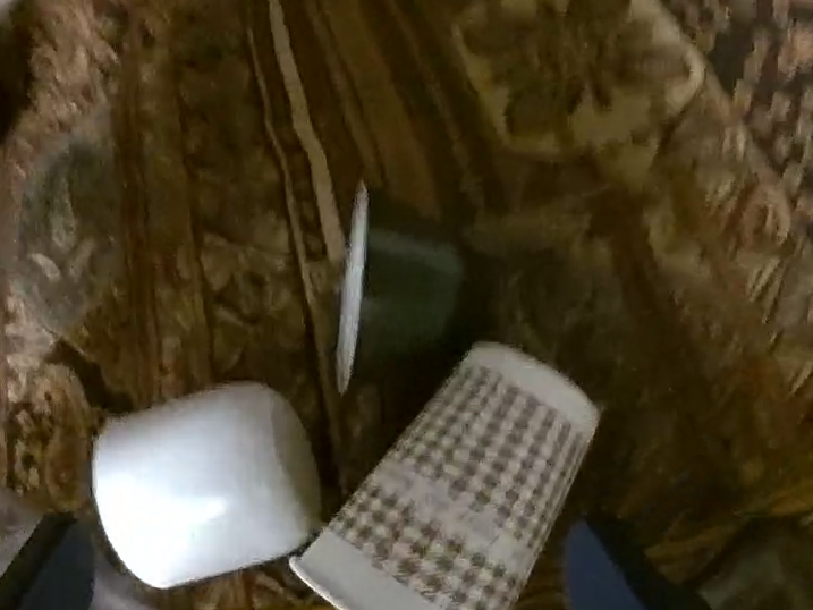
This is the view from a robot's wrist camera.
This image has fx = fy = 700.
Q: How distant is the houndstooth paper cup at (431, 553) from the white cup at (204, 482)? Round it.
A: 8 centimeters.
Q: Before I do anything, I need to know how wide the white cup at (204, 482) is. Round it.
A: 8 centimeters.
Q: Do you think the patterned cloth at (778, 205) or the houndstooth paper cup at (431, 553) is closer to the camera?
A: The houndstooth paper cup.
